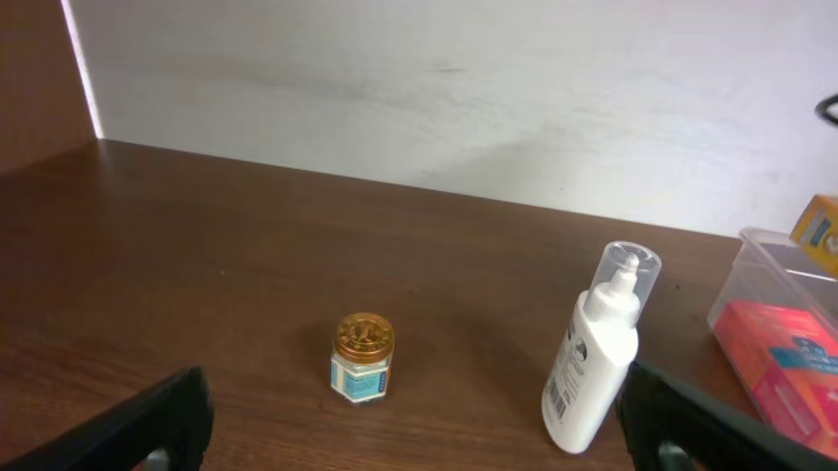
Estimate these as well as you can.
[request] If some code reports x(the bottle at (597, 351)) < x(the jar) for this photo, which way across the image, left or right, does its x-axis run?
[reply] left
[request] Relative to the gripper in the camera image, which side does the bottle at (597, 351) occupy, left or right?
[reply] right
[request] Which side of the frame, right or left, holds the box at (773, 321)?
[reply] right
